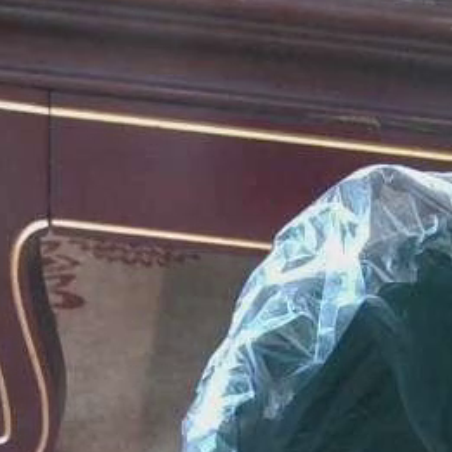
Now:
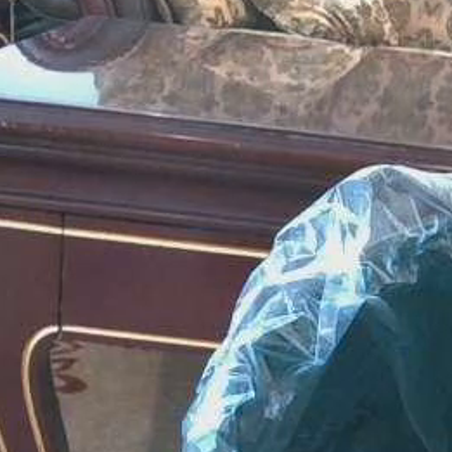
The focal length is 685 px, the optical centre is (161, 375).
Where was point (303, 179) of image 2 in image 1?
[316, 41]
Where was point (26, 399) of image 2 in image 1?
[16, 300]
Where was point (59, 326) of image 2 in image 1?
[49, 220]
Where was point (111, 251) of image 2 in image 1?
[103, 133]
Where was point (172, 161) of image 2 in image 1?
[168, 22]
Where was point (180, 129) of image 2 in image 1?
out of view
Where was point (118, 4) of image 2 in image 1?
out of view
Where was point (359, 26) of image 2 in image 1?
out of view
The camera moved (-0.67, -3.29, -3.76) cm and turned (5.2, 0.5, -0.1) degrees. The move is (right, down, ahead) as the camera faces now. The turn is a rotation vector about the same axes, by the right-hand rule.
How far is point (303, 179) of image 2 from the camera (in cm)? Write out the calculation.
In image 1: (316, 41)
Lens distortion: small
Corrected for the turn = (316, 41) rotated by (-5.2, -0.5, 0.1) degrees = (304, 116)
Disparity in y = 116 - 179 = -63 px
Pixels from centre = 116 - 375 = -259 px
Depth = (focal length · move down - pixels from centre · move ahead) / disparity = (685 · (-3.29) - (-259) · (-3.76)) / (-63) = (-2253.65 - 973.84) / (-63) = -3227.49 / (-63) = 51.2 cm
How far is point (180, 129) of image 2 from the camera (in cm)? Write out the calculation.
In image 1: out of view, so can't triangulate
Depth ≈ 48.9 cm
